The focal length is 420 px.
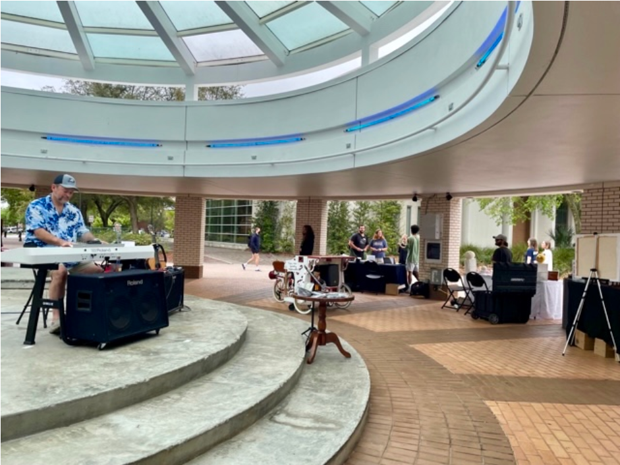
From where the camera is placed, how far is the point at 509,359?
5.61 m

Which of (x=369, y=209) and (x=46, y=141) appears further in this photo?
(x=369, y=209)

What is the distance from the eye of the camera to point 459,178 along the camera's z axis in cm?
855

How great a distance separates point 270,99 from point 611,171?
6.81 metres

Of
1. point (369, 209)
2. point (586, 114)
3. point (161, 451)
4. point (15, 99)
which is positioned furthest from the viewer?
point (369, 209)

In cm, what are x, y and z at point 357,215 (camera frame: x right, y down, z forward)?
(258, -91, 2278)

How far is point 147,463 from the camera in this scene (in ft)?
7.32

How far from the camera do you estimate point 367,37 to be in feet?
7.65

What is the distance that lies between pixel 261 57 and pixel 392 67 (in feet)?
14.6

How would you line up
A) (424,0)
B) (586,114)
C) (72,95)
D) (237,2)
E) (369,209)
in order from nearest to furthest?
(424,0) → (72,95) → (586,114) → (237,2) → (369,209)

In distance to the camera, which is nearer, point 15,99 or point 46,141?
point 15,99

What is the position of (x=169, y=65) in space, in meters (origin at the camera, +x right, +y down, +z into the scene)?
(-3.43, -4.06, 10.20)

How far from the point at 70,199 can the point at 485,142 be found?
16.0ft

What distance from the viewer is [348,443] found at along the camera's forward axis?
295cm

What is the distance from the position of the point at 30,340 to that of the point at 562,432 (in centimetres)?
425

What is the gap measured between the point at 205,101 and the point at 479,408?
8.80 meters

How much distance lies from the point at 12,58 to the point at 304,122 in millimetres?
8399

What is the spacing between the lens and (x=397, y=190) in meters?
11.2

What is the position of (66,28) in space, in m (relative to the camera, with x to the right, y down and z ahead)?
(-1.46, -1.22, 2.51)

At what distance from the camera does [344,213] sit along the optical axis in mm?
22609

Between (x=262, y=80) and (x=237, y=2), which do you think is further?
(x=262, y=80)

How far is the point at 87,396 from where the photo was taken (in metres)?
2.57

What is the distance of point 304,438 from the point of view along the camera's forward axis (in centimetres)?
291
